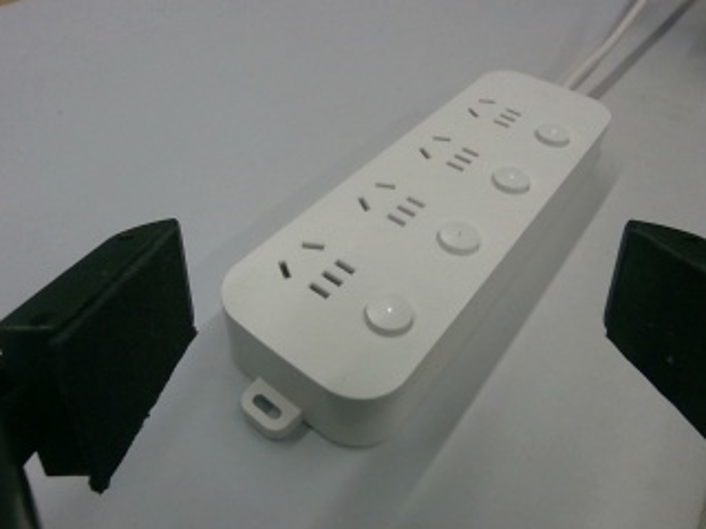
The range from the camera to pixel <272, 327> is 6 inches.
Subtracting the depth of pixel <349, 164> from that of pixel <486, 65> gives 3 inches.
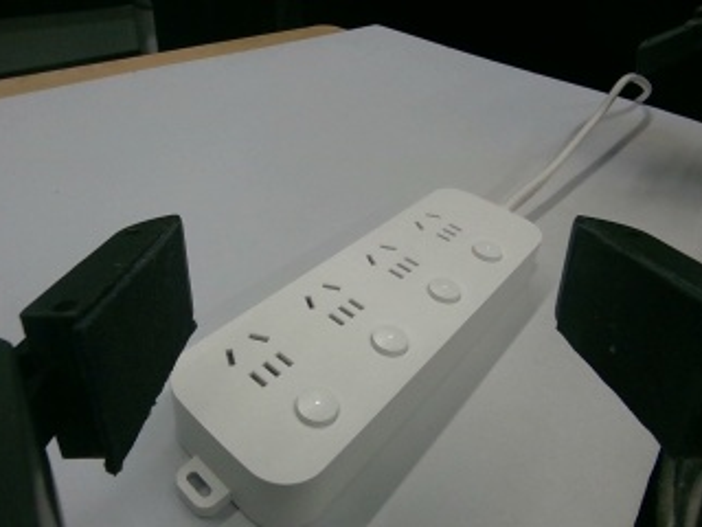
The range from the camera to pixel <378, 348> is 7 inches.
